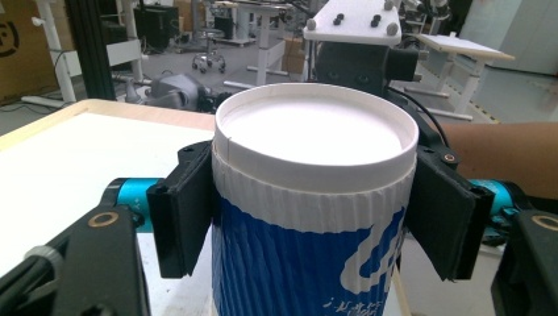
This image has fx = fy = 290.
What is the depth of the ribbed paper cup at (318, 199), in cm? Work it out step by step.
Real span ~ 5.3 cm
Endpoints: (221, 199), (407, 199)
Span in the image = 407 - 221 = 186 px
Depth = focal length * real span / span in the image = 290 * 5.3 / 186 = 8.3 cm
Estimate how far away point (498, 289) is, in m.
0.071
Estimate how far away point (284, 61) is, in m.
3.265
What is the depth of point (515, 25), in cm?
397.9
